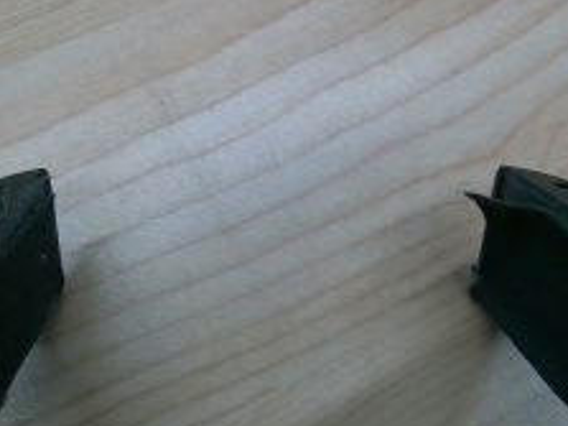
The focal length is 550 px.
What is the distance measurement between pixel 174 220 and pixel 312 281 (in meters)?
0.029

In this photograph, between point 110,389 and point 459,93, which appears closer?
point 110,389

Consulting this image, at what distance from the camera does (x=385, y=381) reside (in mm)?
97

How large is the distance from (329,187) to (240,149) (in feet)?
0.064

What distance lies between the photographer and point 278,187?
0.360ft

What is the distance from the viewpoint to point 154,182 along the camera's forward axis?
0.354ft

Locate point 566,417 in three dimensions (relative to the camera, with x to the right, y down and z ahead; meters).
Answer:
(0.047, 0.034, 0.097)

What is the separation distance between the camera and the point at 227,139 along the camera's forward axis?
11.3 centimetres

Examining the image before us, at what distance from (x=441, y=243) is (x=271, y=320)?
0.117ft

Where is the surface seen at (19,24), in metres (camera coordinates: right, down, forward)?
(-0.060, -0.043, 0.121)

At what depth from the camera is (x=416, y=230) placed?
108 millimetres

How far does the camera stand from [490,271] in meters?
0.094

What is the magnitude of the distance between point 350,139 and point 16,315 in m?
0.072

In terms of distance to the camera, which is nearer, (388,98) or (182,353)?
(182,353)

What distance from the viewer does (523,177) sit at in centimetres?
8.6

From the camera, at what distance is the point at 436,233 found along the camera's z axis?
0.109 m

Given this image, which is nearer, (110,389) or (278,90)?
(110,389)

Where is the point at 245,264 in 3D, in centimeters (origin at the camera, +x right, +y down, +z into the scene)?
(-0.7, 0.9, 10.3)

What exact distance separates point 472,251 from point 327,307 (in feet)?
0.099

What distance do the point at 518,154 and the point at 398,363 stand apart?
0.166ft

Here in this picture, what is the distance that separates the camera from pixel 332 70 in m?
0.122
